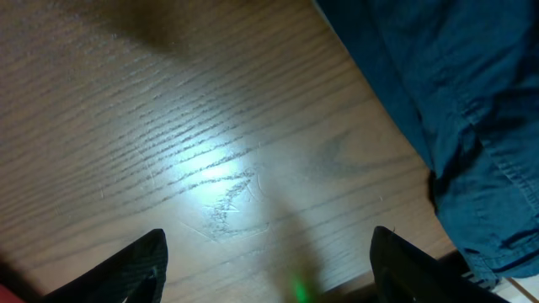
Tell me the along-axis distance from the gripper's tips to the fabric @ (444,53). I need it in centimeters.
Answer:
For the fingertips to be even with the fabric @ (444,53), the arm must advance 9.6 cm.
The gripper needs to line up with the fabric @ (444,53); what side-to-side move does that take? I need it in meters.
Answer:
Compared with the fingertips, the fabric @ (444,53) sits off to the side by 0.103 m to the right.
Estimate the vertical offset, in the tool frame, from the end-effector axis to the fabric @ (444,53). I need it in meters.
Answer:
The TCP, moving up or down in the gripper's own frame to center on the fabric @ (444,53), needs to go 0.057 m up.
